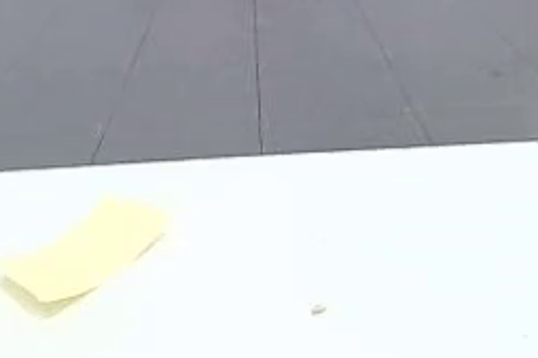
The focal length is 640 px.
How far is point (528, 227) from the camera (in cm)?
34.3
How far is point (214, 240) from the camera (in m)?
0.348
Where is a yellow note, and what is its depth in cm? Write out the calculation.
Location: (119, 229)
Opposite edges: (26, 289), (155, 209)
Apparent size = sqrt((155 - 26)^2 + (289 - 209)^2) = 152 px
Real size: about 8.1 cm
Depth = focal length * real size / apparent size = 640 * 8.1 / 152 = 34.1 cm
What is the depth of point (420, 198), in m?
0.373
